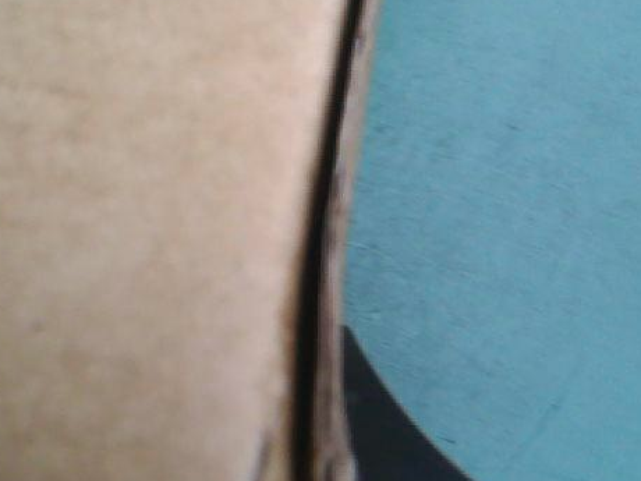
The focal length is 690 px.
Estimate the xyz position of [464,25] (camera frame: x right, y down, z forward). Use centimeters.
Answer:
(6.1, -9.0, 28.9)

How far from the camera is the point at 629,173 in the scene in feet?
0.892

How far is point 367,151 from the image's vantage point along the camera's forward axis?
27.1cm

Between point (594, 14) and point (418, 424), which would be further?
point (594, 14)

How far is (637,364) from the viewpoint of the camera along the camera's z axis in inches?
9.92

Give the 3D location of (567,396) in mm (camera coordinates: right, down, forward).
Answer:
(85, 54, 248)

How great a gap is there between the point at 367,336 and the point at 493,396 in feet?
0.156

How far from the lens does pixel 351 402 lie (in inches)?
3.76

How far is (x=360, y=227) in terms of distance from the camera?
262mm

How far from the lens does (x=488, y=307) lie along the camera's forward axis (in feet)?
0.839

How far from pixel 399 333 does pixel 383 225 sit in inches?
1.61

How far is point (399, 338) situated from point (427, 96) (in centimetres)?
9.8

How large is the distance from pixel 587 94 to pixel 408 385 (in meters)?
0.138

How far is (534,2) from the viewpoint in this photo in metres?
0.293

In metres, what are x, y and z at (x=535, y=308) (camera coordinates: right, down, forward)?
(0.078, 0.024, 0.256)

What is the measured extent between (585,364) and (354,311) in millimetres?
82

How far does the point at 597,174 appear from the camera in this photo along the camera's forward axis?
271 mm

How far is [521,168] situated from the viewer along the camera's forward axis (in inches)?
10.68

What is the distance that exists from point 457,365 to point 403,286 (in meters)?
0.033
